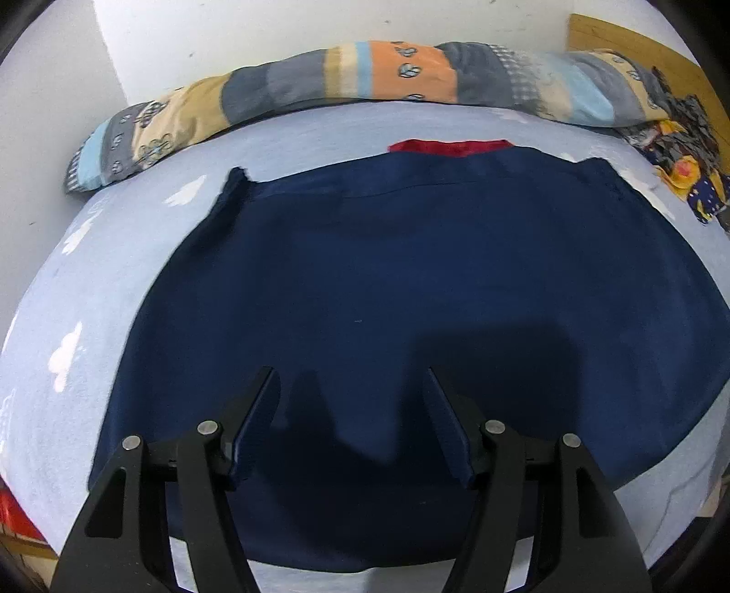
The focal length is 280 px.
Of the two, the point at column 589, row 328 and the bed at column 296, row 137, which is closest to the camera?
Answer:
The point at column 589, row 328
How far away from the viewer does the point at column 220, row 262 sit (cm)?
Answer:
18.7 centimetres
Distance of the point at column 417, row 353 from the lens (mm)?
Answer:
132 millimetres
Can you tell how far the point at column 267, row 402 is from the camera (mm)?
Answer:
94 millimetres
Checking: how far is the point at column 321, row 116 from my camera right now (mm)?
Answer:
455 millimetres
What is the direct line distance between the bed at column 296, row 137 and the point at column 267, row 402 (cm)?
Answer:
44.4 centimetres
